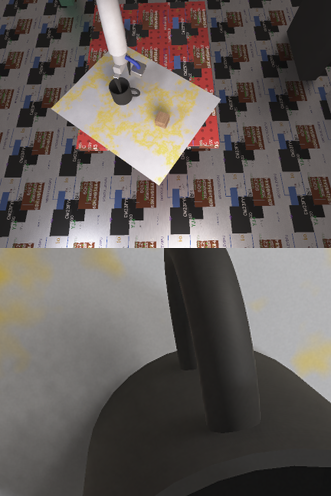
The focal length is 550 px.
[request] How far does pixel (x=84, y=300) lie from the point of view of this shot?
a. 9.4 cm
b. 5.6 cm
c. 15.6 cm
d. 26.0 cm
[reply] c.
[request] Give me the depth of pixel (x=292, y=473).
a. 17.1 cm
b. 27.7 cm
c. 10.6 cm
[reply] a.
[request] How far back from the lens is pixel (x=193, y=393)?
a. 12.2 cm
b. 5.7 cm
c. 26.2 cm
[reply] a.
[request] What's the camera's distance to pixel (x=242, y=274)?
a. 7.2 cm
b. 75.9 cm
c. 15.8 cm
d. 34.6 cm
[reply] c.
